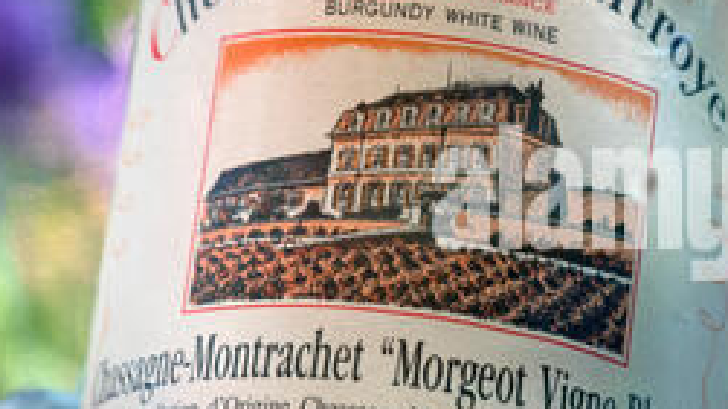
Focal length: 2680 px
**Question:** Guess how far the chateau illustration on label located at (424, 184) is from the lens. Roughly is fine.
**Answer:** around 0.35m

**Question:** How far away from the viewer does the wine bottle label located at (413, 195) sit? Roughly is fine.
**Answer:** around 0.35m

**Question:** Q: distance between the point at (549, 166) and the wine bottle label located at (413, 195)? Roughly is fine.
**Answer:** around 0.02m

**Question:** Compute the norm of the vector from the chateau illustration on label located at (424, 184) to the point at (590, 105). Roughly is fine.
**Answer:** around 0.03m

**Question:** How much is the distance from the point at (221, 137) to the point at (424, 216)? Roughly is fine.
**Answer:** around 0.03m

